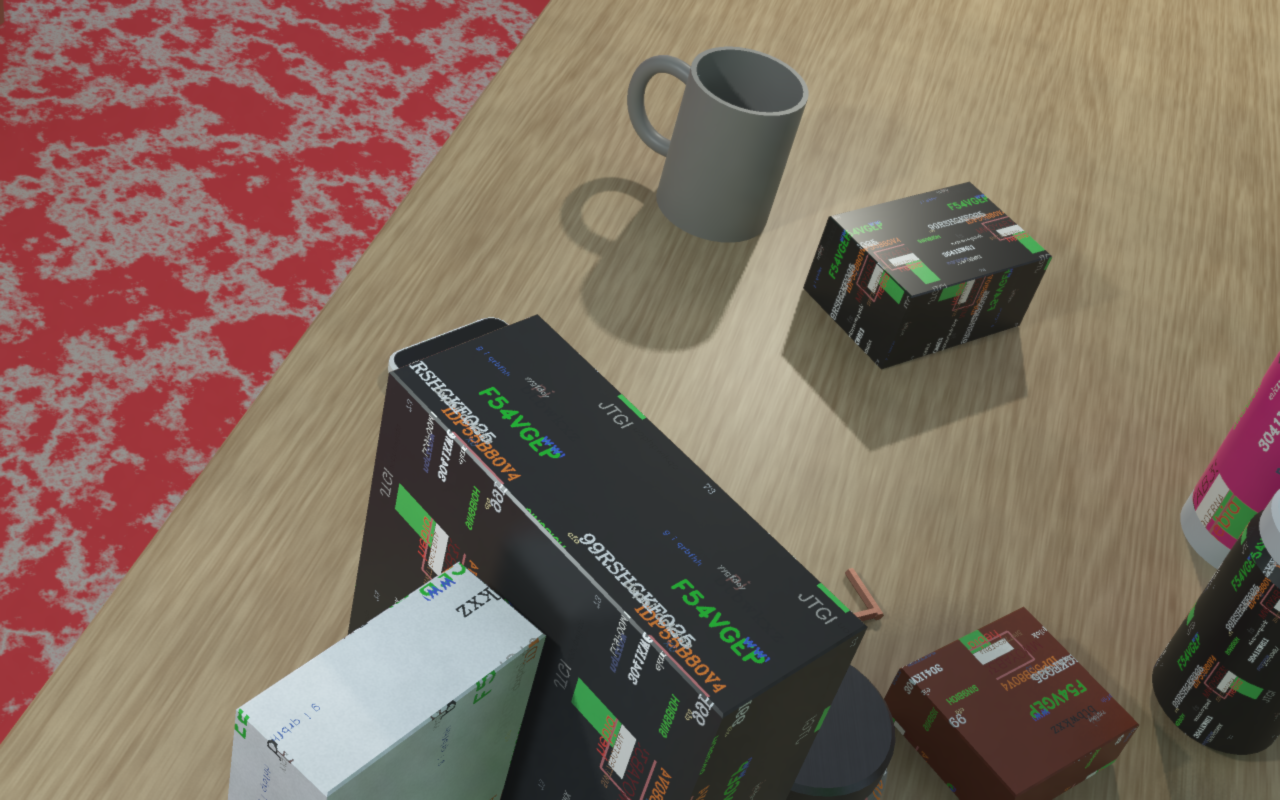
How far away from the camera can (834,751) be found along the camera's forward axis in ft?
1.927

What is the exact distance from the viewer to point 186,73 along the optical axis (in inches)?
87.22

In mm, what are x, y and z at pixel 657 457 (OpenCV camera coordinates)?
(5, 18, 534)

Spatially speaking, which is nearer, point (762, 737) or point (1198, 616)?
point (762, 737)

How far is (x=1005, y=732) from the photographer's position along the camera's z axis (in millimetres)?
712

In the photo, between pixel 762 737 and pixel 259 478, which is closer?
pixel 762 737

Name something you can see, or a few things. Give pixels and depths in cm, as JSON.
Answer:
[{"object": "mug", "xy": [722, 138], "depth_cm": 92.5}]

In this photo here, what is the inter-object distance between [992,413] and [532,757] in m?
0.435

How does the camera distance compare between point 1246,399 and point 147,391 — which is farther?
point 147,391

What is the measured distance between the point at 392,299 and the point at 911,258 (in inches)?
10.76

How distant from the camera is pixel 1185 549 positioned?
86.5 cm

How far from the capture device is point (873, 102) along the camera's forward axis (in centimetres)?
111.9

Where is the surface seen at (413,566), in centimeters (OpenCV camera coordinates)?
(-7.5, 5.5, 56.9)

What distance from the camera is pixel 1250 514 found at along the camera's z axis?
32.80 inches

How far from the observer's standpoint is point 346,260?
79.20 inches

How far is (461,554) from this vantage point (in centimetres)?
54.2

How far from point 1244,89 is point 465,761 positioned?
0.937m

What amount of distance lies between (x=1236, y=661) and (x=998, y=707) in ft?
0.346
